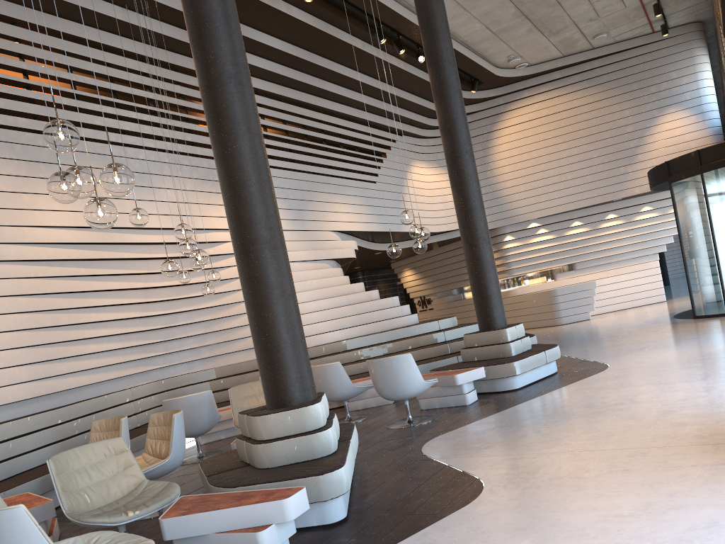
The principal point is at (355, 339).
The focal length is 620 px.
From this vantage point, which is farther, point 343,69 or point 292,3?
point 343,69

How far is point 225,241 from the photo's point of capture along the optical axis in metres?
9.26

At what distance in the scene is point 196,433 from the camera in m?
6.99

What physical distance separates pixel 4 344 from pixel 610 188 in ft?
43.5

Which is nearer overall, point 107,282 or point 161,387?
point 107,282

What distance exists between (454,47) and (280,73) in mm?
3875

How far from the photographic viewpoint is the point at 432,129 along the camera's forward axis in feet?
50.9

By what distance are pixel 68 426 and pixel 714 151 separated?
10.3 meters

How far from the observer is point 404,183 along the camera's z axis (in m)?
14.5

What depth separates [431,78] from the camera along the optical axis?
8.10m

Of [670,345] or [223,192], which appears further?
[670,345]

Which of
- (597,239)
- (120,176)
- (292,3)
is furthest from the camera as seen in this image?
(597,239)

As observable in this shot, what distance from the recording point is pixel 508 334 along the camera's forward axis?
25.7ft

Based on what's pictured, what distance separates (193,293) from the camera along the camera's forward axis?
8.93 m

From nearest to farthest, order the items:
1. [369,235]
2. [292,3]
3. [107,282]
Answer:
[107,282] → [292,3] → [369,235]

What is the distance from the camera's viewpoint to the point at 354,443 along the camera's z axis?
188 inches

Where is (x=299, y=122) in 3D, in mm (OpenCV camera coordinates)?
(-1004, -3939, 11315)

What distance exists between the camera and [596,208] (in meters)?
15.4

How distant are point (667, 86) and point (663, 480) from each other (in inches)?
536

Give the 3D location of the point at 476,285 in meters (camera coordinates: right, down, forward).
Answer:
(1.57, -0.71, 8.13)

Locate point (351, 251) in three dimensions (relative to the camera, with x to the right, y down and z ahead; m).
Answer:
(-0.07, -1.67, 11.86)

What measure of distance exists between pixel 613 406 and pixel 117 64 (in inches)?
285

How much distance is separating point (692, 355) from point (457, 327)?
3.63m
